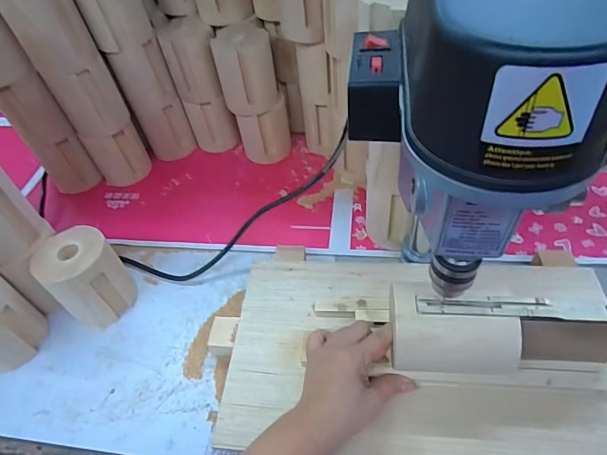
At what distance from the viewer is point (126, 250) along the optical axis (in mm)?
562

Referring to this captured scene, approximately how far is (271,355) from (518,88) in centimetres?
34.0

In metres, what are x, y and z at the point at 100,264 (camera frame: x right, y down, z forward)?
(-0.227, 0.042, 0.447)

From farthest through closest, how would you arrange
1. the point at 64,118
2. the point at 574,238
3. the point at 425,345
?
the point at 64,118 → the point at 574,238 → the point at 425,345

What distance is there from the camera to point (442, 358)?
326 mm

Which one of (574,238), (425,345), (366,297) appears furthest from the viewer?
(574,238)

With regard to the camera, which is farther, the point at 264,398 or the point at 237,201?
the point at 237,201

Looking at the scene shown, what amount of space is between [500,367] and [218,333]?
0.279 meters

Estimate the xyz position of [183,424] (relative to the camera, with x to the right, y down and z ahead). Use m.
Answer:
(-0.122, 0.200, 0.407)

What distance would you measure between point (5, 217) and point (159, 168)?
0.966 feet

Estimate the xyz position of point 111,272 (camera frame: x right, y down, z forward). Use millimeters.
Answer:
(-224, 52, 467)

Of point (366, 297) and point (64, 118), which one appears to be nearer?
point (366, 297)

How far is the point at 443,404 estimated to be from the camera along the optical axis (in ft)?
1.208

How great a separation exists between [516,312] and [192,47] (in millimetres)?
518

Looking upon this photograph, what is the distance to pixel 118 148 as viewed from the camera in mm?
618

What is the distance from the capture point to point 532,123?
6.18 inches

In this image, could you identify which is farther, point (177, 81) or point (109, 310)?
point (177, 81)

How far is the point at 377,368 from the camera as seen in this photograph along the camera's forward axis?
0.381 meters

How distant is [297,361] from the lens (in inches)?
15.94

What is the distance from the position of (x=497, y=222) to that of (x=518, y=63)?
0.351ft

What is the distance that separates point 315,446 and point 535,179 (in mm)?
259

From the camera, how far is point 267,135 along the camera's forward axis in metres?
0.632

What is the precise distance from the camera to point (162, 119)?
2.109 ft
